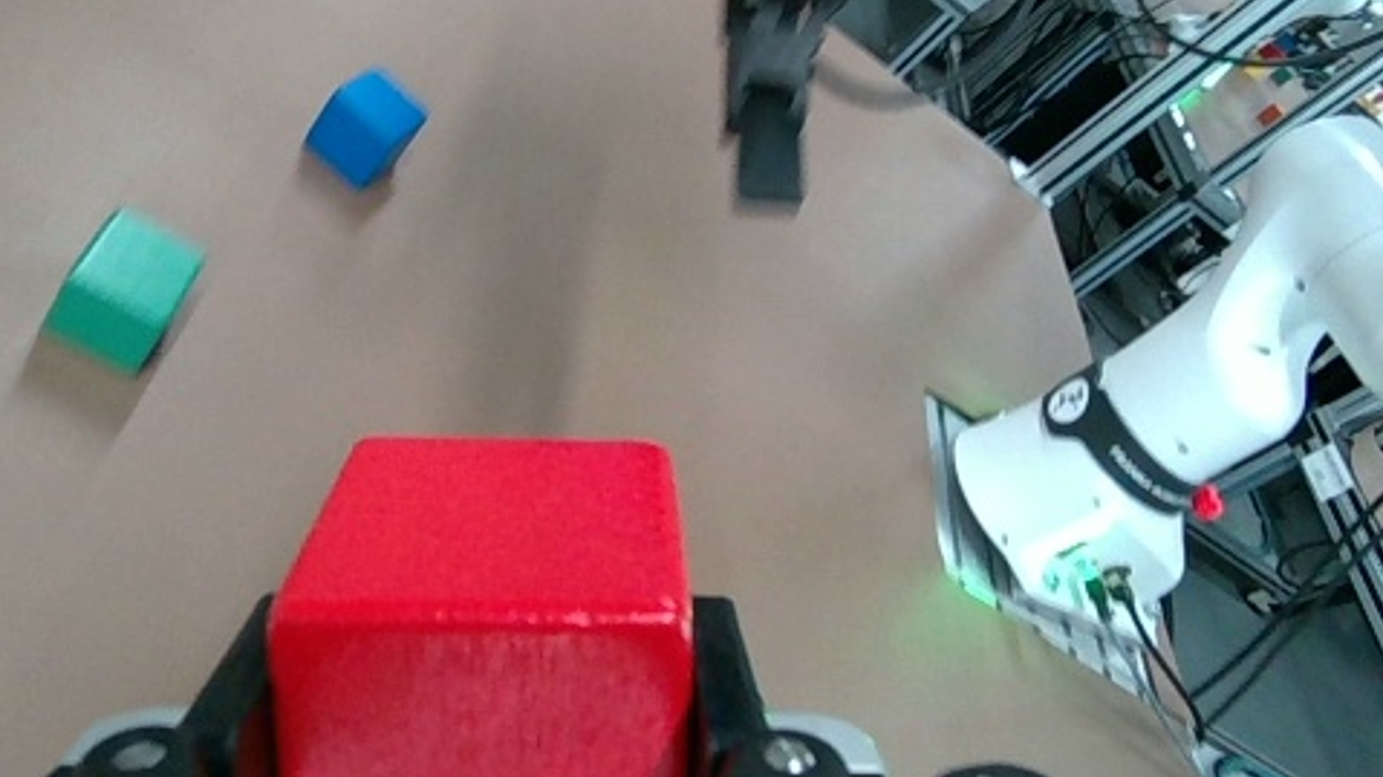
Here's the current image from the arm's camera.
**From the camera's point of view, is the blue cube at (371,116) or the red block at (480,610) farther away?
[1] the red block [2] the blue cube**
[2]

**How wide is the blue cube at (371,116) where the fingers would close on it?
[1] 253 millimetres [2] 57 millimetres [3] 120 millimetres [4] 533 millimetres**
[2]

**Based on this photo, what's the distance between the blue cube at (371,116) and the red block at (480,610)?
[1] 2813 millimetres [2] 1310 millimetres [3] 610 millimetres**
[3]

